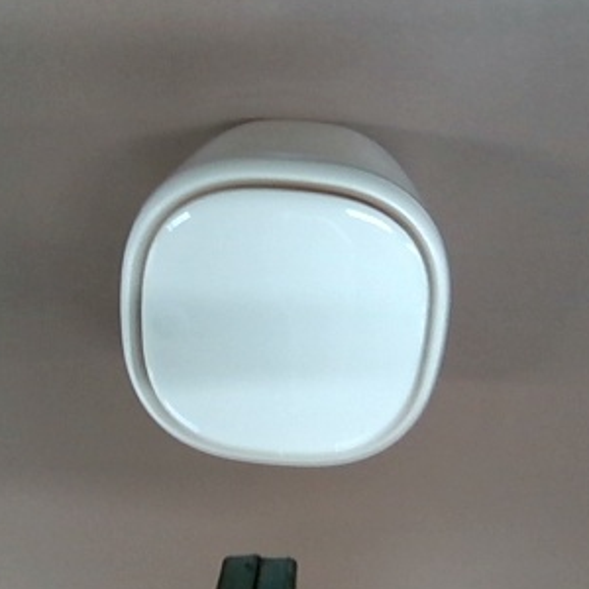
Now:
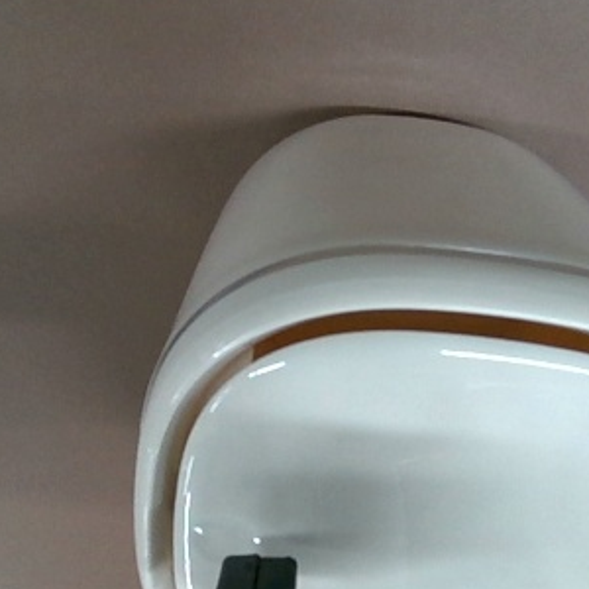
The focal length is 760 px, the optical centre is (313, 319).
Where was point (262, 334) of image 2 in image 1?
[187, 199]
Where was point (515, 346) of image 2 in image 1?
[310, 196]
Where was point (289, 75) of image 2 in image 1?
[218, 100]
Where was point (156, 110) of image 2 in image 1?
[135, 126]
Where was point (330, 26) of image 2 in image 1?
[241, 68]
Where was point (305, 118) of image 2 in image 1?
[230, 127]
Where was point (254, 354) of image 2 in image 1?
[183, 209]
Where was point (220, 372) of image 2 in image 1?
[167, 221]
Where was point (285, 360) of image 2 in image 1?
[199, 210]
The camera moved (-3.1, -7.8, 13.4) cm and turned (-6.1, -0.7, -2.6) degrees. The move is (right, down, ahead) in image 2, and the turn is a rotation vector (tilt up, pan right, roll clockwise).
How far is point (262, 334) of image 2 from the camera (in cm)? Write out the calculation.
Match in image 1: (187, 199)
Lens distortion: small
Corrected for the turn = (187, 199) rotated by (6.1, 0.7, 2.6) degrees = (201, 109)
Disparity in y = 109 - 334 = -225 px
Pixels from centre = 109 - 319 = -210 px
Depth = (focal length * move down - pixels from centre * move ahead) / disparity = (760 * (-7.8) - (-210) * 13.4) / (-225) = (-5928 - (-2814)) / (-225) = -3114 / (-225) = 13.8 cm
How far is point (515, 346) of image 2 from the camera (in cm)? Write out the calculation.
Match in image 1: (310, 196)
Lens distortion: small
Corrected for the turn = (310, 196) rotated by (6.1, 0.7, 2.6) degrees = (327, 111)
Disparity in y = 111 - 346 = -235 px
Pixels from centre = 111 - 319 = -208 px
Depth = (focal length * move down - pixels from centre * move ahead) / disparity = (760 * (-7.8) - (-208) * 13.4) / (-235) = (-5928 - (-2787.2)) / (-235) = -3140.8 / (-235) = 13.4 cm
